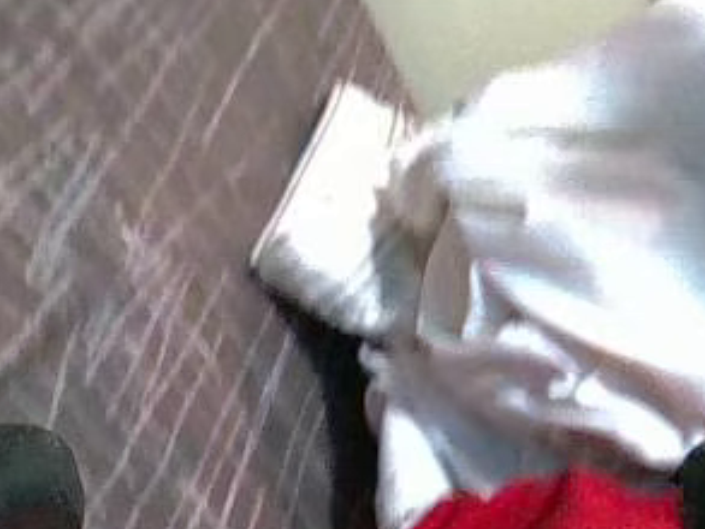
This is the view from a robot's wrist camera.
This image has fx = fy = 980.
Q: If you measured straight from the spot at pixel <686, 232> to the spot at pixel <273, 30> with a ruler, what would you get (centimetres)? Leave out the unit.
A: 20.2
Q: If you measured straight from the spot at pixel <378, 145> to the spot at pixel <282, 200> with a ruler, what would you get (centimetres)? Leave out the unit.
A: 4.8
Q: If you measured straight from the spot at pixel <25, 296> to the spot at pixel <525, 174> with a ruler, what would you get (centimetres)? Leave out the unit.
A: 14.3
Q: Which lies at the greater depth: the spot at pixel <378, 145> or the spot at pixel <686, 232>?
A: spot at pixel <378, 145>
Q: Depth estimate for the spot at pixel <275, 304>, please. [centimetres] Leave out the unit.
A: 35.5
